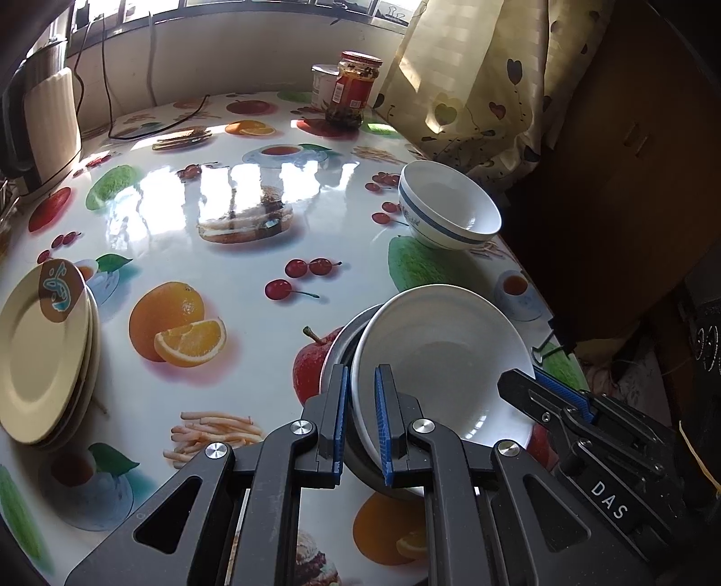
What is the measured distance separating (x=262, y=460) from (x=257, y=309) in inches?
5.63

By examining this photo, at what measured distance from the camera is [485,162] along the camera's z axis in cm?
52.8

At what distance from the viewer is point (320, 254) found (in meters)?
0.235

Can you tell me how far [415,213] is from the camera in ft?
0.742

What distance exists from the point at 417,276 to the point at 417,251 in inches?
1.28

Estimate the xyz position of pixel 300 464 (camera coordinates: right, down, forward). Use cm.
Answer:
(-1.6, 4.6, 6.7)

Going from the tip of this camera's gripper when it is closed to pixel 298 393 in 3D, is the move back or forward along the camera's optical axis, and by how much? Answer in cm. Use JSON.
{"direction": "forward", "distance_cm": 3.9}

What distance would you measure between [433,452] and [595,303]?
98.4cm

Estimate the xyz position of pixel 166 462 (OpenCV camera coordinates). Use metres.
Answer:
(-0.119, 0.099, 0.118)

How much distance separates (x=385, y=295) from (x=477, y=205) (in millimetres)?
152

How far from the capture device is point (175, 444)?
0.127 m

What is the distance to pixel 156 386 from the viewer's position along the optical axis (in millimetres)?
141

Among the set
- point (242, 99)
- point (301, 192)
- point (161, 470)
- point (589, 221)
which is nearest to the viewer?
point (161, 470)

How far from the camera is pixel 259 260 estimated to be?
0.214 meters

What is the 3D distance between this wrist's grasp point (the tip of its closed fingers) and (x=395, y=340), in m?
0.026

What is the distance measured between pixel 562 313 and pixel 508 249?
0.706 metres

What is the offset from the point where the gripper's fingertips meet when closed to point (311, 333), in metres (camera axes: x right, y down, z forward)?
(-0.033, -0.012, 0.064)

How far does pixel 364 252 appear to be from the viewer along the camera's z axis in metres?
0.250

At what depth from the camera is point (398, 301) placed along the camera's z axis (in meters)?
0.132

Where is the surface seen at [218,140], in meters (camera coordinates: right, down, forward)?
(-0.193, -0.221, 0.297)

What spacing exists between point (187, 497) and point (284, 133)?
0.424m

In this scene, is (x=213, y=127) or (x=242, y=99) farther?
(x=242, y=99)

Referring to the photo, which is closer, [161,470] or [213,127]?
[161,470]

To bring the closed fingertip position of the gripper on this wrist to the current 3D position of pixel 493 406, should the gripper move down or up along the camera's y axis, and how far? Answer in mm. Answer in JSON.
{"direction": "down", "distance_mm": 27}

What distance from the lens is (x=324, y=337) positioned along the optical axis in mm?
195

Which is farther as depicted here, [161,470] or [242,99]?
[242,99]

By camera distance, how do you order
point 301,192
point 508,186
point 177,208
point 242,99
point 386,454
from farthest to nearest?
point 508,186 → point 242,99 → point 301,192 → point 177,208 → point 386,454
